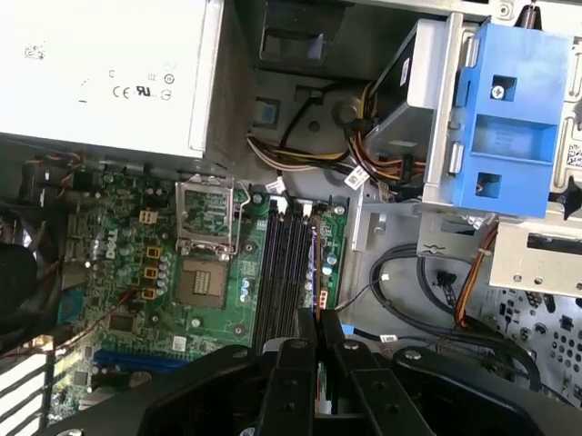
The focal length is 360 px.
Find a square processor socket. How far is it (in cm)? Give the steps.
Location: (203, 279)
Endpoints: (179, 281), (226, 285)
Span in the image = √((226 − 179)² + (285 − 281)²) = 47 px
Actual span ≈ 4.1 cm
Depth = focal length × actual span / span in the image = 360 × 4.1 / 47 = 31.4 cm
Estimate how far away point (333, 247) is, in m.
0.314
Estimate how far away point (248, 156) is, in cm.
31.4
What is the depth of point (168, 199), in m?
0.313
